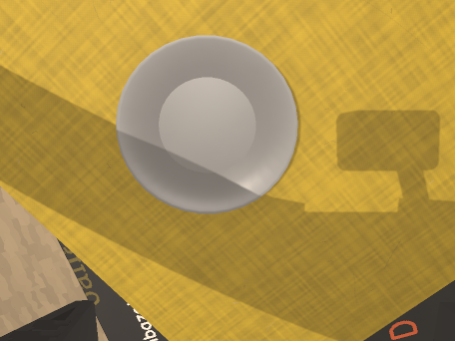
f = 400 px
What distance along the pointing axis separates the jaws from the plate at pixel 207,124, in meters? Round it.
0.24
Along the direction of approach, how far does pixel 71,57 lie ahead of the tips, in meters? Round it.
0.25
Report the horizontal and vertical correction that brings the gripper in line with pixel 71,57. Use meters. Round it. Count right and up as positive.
(-0.13, 0.06)
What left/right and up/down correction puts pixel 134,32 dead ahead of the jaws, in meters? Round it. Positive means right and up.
(-0.08, 0.08)
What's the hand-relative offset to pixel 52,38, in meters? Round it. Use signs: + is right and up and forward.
(-0.15, 0.07, 0.25)
